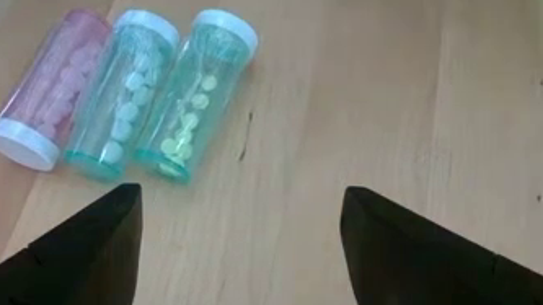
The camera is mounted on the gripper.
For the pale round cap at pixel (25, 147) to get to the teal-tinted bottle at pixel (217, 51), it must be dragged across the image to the right.
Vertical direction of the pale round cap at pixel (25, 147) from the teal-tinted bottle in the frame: down
